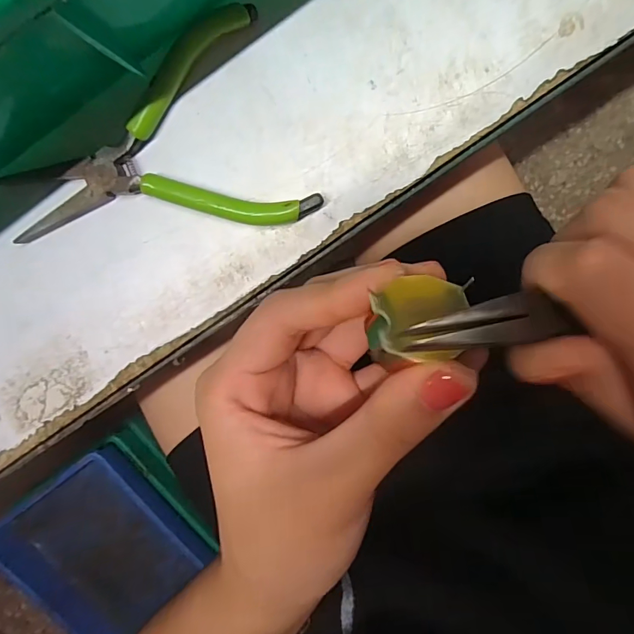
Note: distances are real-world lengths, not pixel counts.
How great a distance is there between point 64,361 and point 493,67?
213mm

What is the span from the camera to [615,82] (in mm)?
770

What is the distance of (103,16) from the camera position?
0.476 ft

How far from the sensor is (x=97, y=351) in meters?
0.191

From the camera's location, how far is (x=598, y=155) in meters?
0.814

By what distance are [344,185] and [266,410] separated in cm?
9.2

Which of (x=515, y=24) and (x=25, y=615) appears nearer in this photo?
(x=515, y=24)

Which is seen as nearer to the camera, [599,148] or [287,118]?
[287,118]

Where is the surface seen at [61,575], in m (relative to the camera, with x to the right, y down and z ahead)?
(-0.445, 0.451, 0.834)

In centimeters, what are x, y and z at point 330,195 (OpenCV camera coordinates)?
(0.6, -5.0, 17.1)

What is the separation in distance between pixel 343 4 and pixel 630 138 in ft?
3.075

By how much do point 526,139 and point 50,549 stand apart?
1.159 meters

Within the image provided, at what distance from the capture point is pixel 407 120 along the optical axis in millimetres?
163

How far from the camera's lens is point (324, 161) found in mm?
169

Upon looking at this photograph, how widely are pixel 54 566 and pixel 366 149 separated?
0.948 meters

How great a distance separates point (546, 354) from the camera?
0.355ft

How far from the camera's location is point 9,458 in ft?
0.675

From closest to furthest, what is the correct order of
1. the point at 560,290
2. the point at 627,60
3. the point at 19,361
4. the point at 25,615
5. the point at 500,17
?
the point at 560,290
the point at 500,17
the point at 19,361
the point at 627,60
the point at 25,615

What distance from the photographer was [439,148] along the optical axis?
0.164 m

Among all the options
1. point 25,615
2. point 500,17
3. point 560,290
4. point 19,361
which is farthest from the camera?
point 25,615

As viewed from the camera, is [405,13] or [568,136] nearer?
[405,13]

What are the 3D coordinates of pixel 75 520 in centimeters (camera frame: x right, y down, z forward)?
(-43.6, 36.7, 85.5)
